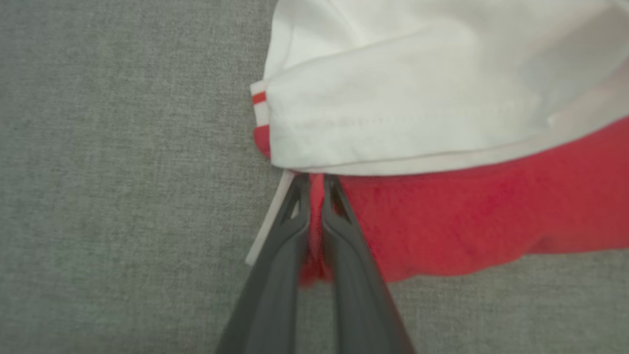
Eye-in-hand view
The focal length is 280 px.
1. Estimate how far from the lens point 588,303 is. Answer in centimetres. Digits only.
9.9
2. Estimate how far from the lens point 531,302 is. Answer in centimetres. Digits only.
9.8
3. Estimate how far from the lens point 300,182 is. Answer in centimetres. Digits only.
9.4
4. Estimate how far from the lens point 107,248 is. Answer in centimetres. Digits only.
9.7
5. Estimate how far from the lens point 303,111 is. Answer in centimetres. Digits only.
9.3
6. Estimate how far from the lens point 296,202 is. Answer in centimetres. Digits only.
8.9
